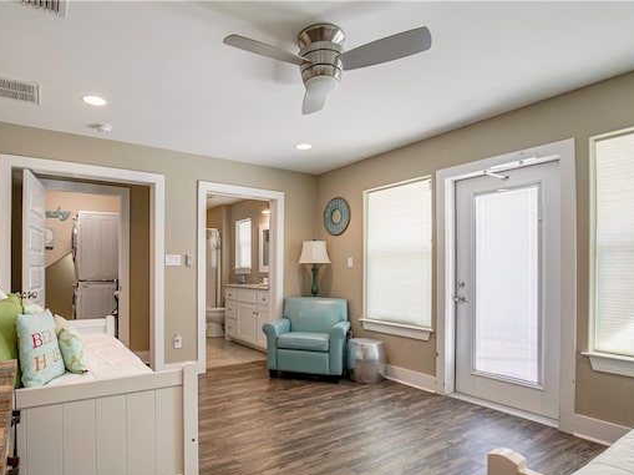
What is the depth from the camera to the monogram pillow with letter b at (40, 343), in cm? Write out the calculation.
Edges: (28, 313), (43, 386)
Actual span parallel to the image plane ≈ 35.5 cm
Span in pixels = √((43 - 28)² + (386 - 313)²) = 75 px
Focal length ≈ 370 px
Distance from the camera = focal length × actual span / span in pixels = 370 × 35.5 / 75 = 175.1 cm
